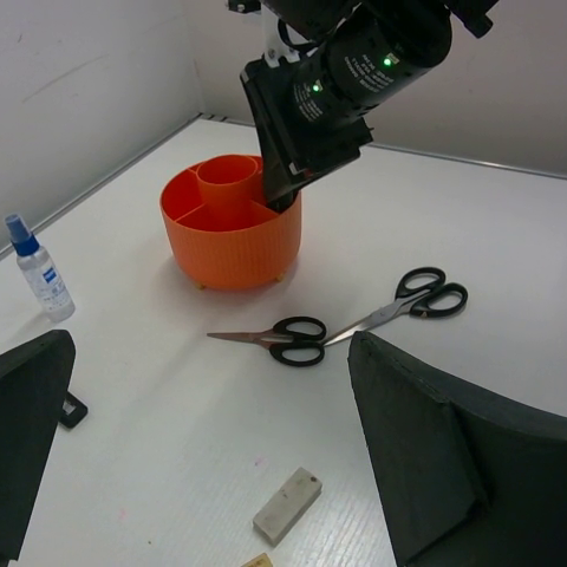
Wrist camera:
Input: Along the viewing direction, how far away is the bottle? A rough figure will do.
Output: 451 mm.
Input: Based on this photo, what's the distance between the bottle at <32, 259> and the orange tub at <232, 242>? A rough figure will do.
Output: 197 mm.
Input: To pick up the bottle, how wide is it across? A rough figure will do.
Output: 30 mm.
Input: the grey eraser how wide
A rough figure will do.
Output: 22 mm.
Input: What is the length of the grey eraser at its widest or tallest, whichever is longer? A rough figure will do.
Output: 55 mm.
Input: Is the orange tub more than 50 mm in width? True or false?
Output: True.
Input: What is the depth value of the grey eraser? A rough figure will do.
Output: 328 mm.
